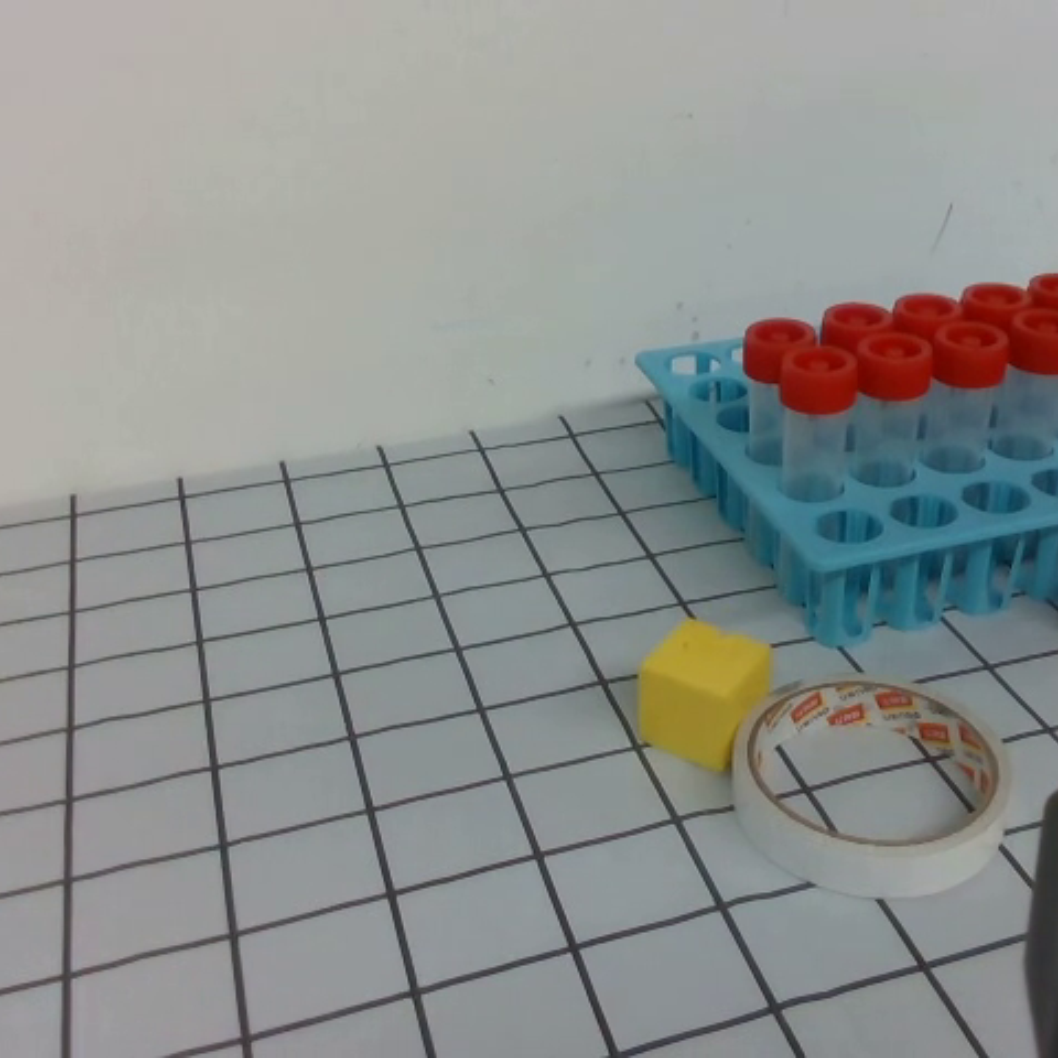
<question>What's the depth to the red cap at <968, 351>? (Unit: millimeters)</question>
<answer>Looks like 518 millimeters.</answer>
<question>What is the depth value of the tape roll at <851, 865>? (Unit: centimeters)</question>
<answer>It's 42.0 centimeters away.</answer>
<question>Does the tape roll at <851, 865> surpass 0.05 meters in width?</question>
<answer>Yes</answer>
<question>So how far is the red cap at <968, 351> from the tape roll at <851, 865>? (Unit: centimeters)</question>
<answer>It comes to 21.0 centimeters.</answer>
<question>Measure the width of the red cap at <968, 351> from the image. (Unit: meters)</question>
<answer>I'd estimate 0.028 meters.</answer>
